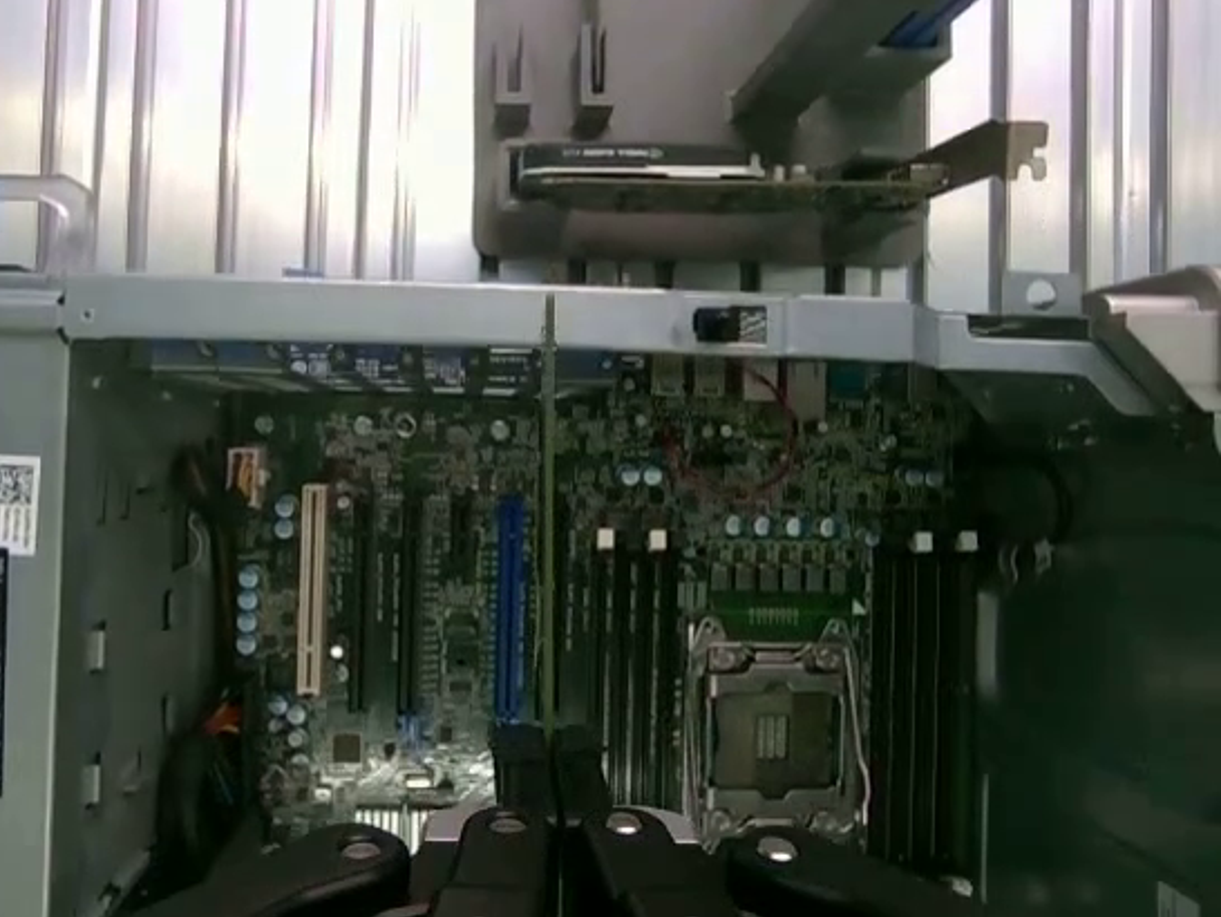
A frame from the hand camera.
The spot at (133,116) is 0 mm above the tabletop.
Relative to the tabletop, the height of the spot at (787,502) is 21 mm.
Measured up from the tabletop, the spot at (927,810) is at 24 mm.
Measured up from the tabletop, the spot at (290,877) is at 304 mm.
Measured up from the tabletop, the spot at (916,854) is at 25 mm.
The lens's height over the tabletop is 398 mm.
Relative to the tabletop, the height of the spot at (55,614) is 164 mm.
